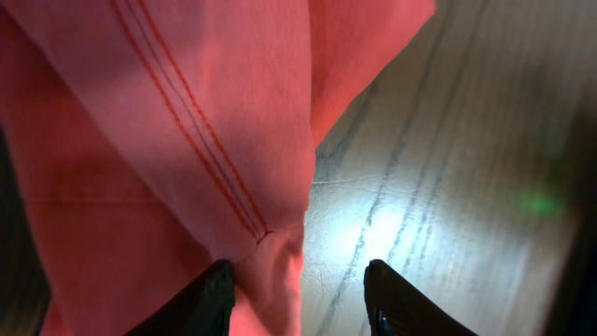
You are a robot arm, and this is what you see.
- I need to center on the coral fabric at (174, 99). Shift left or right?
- Hmm, left.
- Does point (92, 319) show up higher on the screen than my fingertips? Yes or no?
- No.
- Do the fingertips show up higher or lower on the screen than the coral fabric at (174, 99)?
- The fingertips are lower in the picture.
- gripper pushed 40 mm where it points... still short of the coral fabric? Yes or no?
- no
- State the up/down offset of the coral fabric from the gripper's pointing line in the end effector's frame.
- Moving 52 mm up aligns it.
